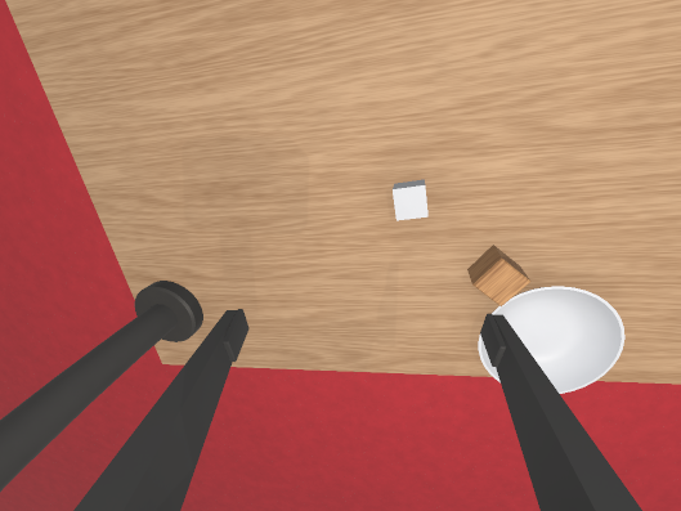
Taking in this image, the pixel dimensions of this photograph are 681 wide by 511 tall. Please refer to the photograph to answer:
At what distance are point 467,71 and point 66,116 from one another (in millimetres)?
439

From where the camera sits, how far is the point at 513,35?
0.250m

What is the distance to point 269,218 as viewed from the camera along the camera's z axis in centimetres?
37.1

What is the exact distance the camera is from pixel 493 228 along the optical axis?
1.034ft

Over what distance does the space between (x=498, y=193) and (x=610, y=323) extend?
0.181 metres

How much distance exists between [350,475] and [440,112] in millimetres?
1870

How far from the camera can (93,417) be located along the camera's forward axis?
192.1 cm

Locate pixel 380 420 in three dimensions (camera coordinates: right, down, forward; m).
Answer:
(0.194, 0.762, 1.434)

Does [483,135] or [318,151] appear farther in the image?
[318,151]

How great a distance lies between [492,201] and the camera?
30.5cm

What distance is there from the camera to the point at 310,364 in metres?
0.449

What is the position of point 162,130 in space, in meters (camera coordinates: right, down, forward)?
(-0.193, -0.138, 0.359)

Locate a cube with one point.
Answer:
(410,200)

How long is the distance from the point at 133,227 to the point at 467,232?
413mm

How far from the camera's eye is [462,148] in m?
0.293

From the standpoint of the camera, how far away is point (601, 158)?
0.268 metres

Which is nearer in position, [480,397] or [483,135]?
[483,135]

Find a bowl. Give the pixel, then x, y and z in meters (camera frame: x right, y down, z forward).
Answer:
(564, 334), at (0.260, 0.091, 0.339)
